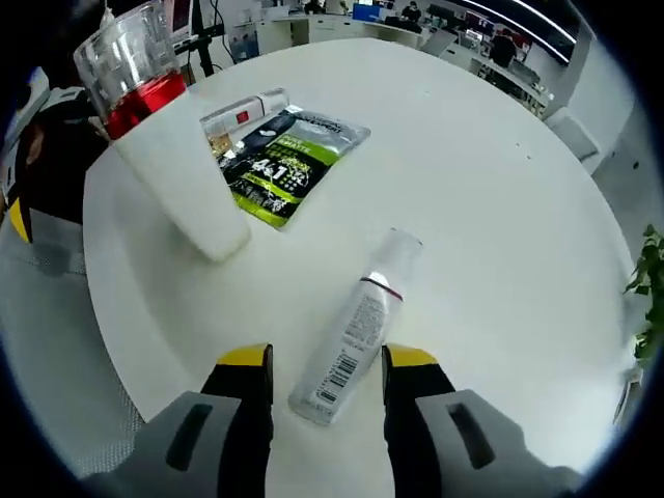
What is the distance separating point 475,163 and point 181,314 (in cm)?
33.8

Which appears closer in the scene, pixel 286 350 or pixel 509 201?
pixel 286 350

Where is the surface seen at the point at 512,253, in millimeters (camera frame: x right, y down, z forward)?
(176, 4, 157)

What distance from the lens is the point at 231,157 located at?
7.83 inches

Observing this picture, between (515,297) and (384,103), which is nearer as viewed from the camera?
(515,297)

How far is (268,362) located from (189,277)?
0.331 feet

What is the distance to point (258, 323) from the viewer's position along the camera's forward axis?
0.132 m

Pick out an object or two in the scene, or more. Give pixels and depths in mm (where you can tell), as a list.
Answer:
- green-black sachet (289, 161): 192 mm
- small red-labelled tube (241, 112): 210 mm
- slim clear-capped bottle (359, 332)
- pump bottle (171, 165): 72 mm

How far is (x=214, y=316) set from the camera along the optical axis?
5.20 inches

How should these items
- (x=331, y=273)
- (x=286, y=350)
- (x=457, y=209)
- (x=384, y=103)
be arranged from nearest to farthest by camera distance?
(x=286, y=350) < (x=331, y=273) < (x=457, y=209) < (x=384, y=103)

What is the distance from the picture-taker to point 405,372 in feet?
0.249

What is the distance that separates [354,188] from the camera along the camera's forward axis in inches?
7.16

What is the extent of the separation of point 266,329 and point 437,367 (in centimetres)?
10.2

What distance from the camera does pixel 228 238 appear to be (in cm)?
13.6

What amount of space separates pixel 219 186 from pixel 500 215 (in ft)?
0.817

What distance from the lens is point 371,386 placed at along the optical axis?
115 millimetres

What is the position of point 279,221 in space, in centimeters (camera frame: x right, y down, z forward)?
(-3.8, -2.2, 16.5)

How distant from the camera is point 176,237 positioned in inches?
6.29
